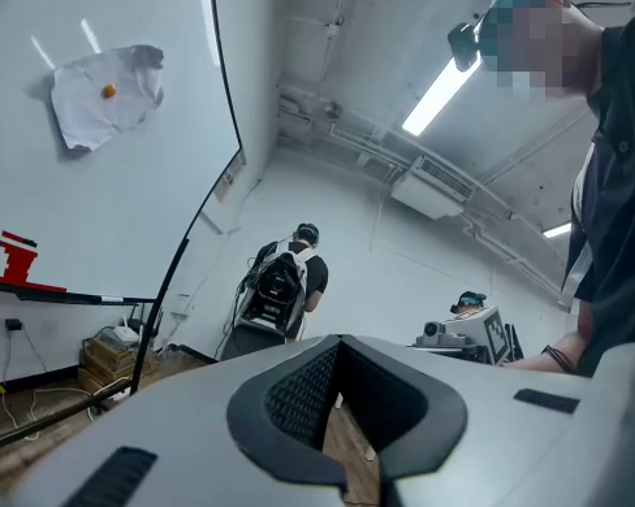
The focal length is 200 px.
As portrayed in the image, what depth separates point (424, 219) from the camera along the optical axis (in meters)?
2.944

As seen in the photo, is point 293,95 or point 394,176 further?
point 394,176

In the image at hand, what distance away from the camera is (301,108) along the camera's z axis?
6.930 feet

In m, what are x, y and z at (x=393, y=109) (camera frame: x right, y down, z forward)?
(0.816, -1.584, 1.733)

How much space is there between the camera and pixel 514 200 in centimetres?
206.1

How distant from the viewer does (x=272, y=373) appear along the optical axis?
7.1 centimetres

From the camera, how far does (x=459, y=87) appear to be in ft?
3.364

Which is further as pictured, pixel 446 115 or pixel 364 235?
pixel 364 235

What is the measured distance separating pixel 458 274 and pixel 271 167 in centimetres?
348.6

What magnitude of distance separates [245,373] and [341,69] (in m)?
2.410

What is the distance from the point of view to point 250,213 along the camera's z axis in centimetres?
247.0

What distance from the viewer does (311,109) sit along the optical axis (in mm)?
2086

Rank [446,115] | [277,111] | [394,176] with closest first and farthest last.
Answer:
[446,115] → [277,111] → [394,176]

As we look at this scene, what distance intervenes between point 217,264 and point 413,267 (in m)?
2.655

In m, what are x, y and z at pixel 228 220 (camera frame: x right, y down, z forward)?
(-1.088, -0.390, 2.286)

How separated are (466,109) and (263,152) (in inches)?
99.86

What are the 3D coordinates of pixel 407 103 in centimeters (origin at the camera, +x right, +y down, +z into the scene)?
(92.7, -157.8, 158.9)

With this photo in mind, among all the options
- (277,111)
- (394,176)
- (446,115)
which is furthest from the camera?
(394,176)

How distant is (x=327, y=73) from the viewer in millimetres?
1591

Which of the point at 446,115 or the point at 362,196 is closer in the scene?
the point at 446,115

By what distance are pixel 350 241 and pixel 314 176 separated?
1.105 m

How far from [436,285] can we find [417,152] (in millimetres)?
2019

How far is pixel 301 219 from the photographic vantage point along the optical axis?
8.510ft
